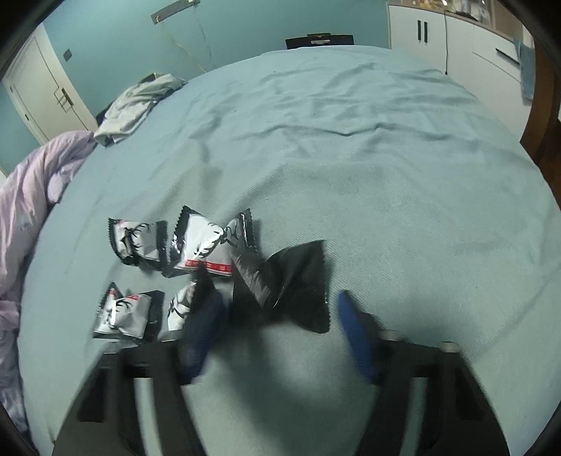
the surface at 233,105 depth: 0.297 m
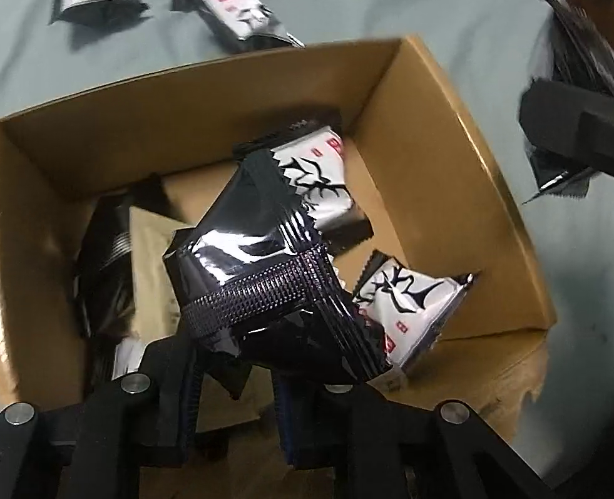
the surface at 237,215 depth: 0.083 m
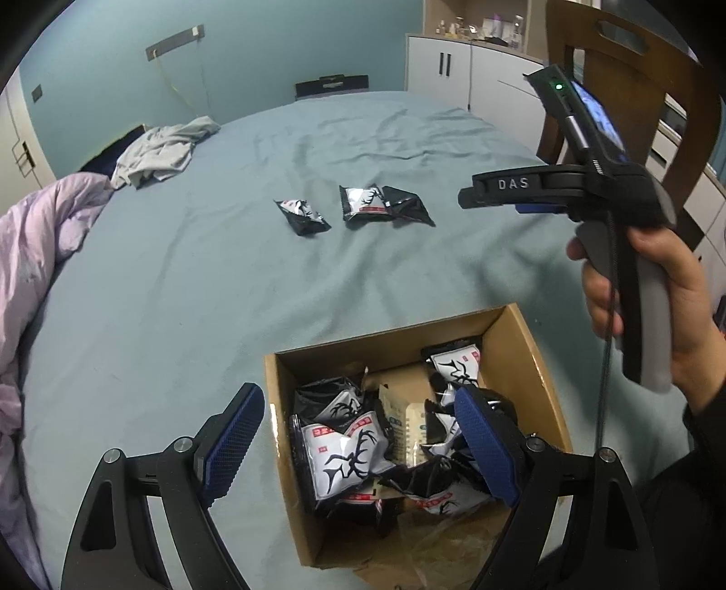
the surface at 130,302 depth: 0.283 m
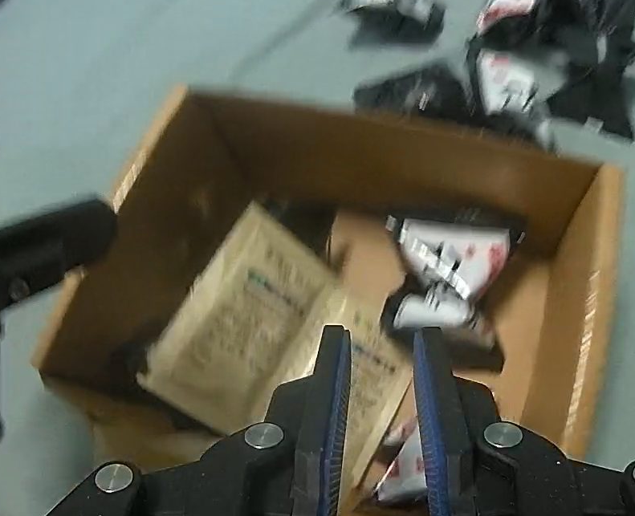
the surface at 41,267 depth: 0.104 m
